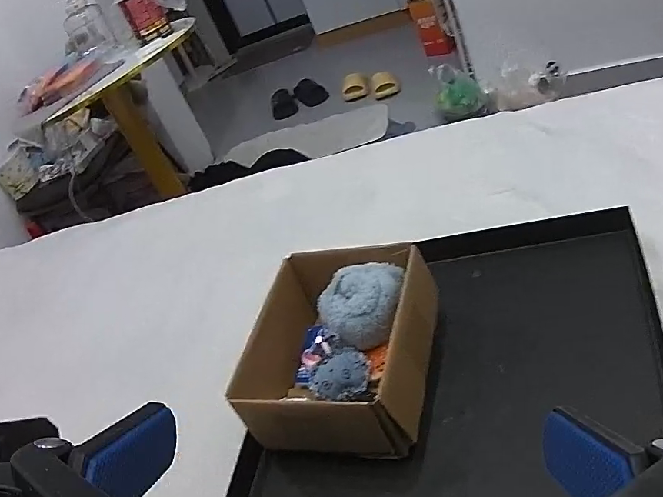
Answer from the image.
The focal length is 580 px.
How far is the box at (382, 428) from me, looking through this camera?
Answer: I'd estimate 454 millimetres.
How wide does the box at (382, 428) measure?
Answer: It measures about 174 millimetres.
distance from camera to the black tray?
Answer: I'd say 554 millimetres.
